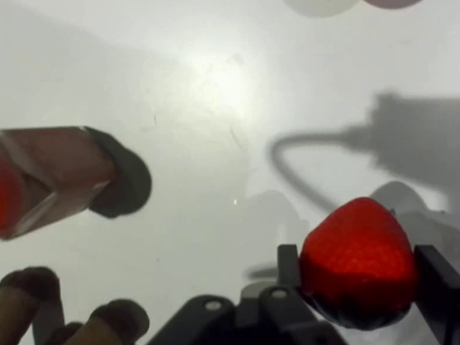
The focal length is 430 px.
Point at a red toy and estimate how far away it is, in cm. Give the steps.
Location: (359, 256)
Edges: (319, 224), (404, 317)
Size in pixels = sqrt((404 - 319)**2 + (317 - 224)**2) = 126 px
Physical size ~ 4.4 cm
Distance from the camera = focal length * physical size / size in pixels = 430 * 4.4 / 126 = 15.0 cm
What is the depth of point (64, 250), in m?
0.298
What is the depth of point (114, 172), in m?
0.265
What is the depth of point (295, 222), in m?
0.277
